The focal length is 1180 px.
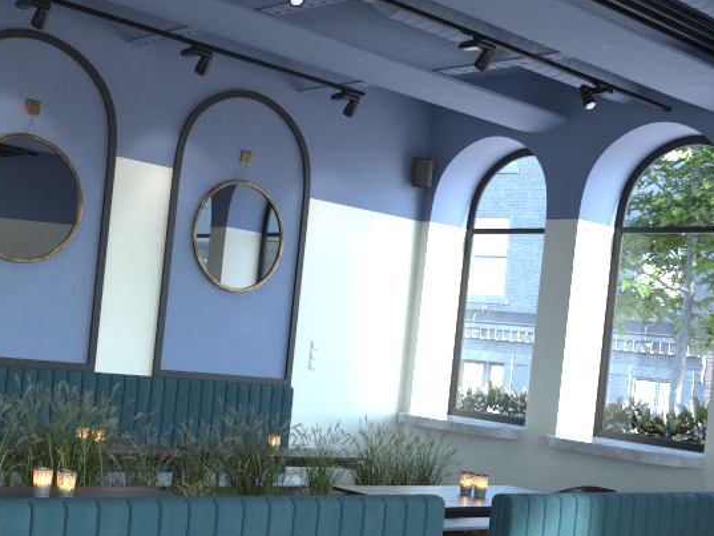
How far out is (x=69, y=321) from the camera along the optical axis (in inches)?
322

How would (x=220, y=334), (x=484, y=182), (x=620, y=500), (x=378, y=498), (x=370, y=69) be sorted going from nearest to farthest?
(x=378, y=498) → (x=620, y=500) → (x=370, y=69) → (x=220, y=334) → (x=484, y=182)

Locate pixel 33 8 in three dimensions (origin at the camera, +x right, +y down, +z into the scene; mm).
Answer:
(-2143, -1712, 8004)

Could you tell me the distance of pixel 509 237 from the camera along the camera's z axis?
1032 cm

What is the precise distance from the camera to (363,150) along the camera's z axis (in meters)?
9.99

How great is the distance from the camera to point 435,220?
10.4 m

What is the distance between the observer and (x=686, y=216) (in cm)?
904

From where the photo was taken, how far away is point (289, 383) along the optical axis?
31.0ft

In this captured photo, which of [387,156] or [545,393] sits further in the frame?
[387,156]

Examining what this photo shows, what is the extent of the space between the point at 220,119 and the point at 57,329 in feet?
6.73

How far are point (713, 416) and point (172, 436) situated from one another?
3.88m

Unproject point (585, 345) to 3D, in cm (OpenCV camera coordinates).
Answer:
(181, 61, 928)

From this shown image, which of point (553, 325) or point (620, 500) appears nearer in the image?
point (620, 500)

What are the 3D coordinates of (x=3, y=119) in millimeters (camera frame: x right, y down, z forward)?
(-2319, -971, 7858)

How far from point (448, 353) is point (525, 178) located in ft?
5.53

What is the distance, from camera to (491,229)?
10474mm

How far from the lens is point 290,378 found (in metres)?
9.47

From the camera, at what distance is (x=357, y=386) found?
9.98m

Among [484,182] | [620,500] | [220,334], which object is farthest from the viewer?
[484,182]

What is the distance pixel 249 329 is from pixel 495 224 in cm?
257

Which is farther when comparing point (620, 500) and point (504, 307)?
point (504, 307)

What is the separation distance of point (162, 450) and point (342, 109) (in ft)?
12.2

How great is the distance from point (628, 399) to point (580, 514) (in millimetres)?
4216
